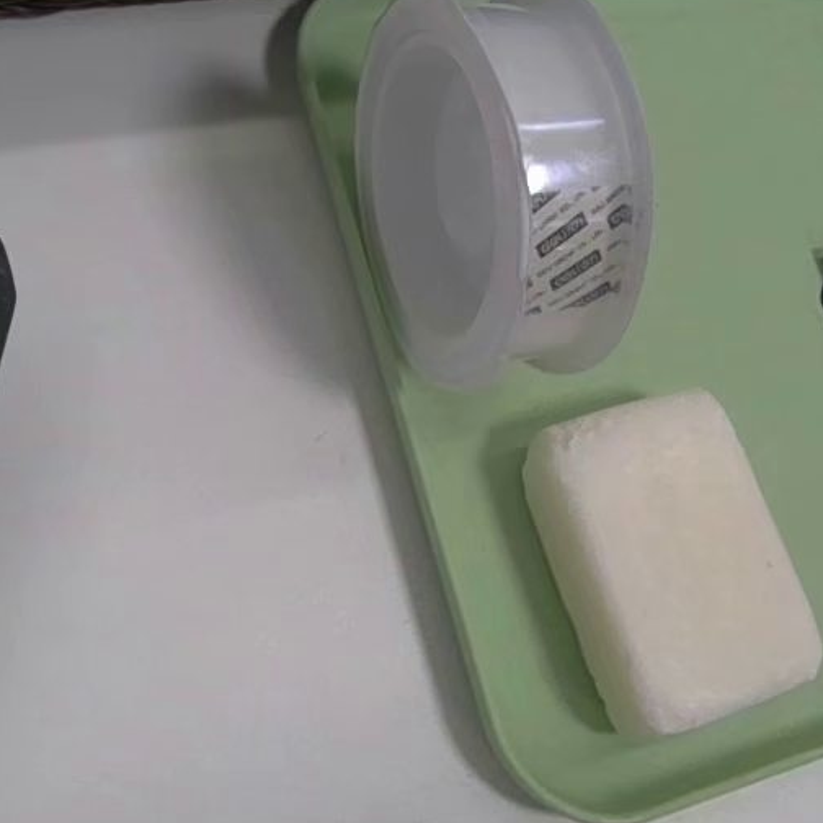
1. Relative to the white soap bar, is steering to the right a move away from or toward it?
Toward.
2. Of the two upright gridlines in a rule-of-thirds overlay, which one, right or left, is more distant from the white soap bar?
Left.
